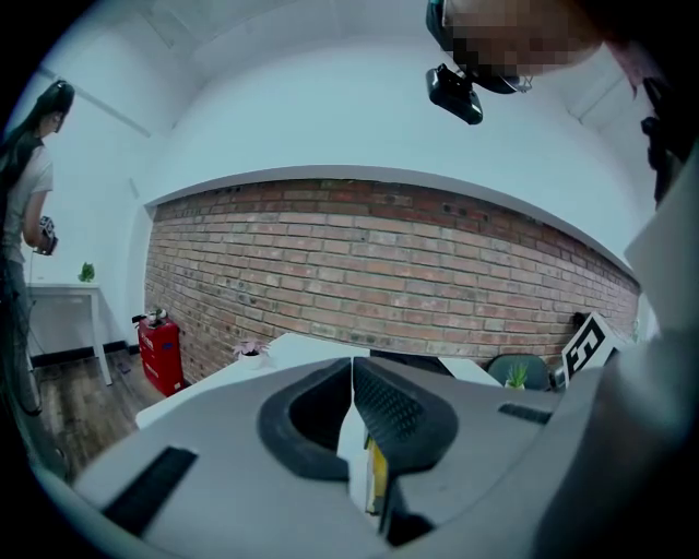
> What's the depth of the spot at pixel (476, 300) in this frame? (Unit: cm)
57.8
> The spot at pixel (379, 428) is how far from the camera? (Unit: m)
0.074
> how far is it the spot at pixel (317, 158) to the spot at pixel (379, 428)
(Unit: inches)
28.6
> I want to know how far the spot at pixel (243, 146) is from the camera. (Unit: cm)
59.9
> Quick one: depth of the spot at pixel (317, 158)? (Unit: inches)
21.2
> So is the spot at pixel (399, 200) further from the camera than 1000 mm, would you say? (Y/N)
N
